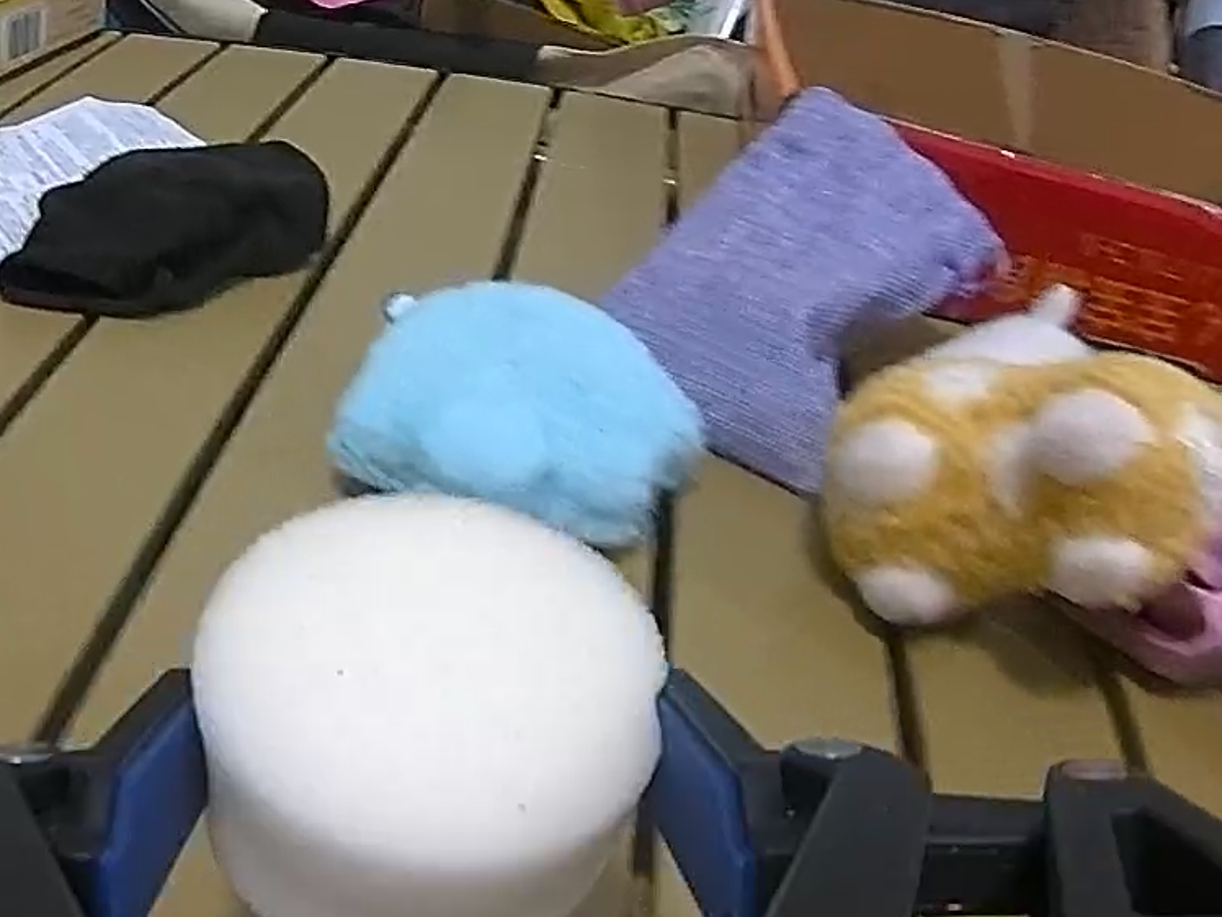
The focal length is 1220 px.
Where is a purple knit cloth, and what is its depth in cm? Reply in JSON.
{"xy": [817, 280], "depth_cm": 34.1}
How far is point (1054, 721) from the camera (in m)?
0.258
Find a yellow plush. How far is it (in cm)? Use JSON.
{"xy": [1028, 479], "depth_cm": 24.5}
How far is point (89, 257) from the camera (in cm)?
37.7
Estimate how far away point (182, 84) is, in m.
0.581
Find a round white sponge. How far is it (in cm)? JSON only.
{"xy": [425, 741], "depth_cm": 12.5}
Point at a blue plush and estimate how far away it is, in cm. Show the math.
Position in the image: (515, 411)
Edge pixels: (360, 365), (703, 451)
Size in pixels = sqrt((703 - 360)^2 + (451 - 365)^2) = 354 px
Physical size: about 9.0 cm
Distance from the camera = focal length * physical size / size in pixels = 1220 * 9.0 / 354 = 31.0 cm
